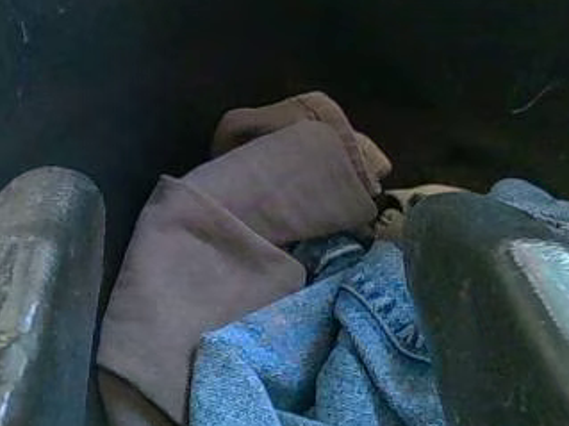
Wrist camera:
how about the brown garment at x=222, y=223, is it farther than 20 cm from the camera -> yes
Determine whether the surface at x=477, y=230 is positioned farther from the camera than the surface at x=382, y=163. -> no
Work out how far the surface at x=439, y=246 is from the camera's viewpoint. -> 9.3 cm
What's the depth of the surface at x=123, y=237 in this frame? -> 26.9 cm
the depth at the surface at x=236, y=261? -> 26.2 cm
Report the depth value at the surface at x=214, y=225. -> 26.1 cm
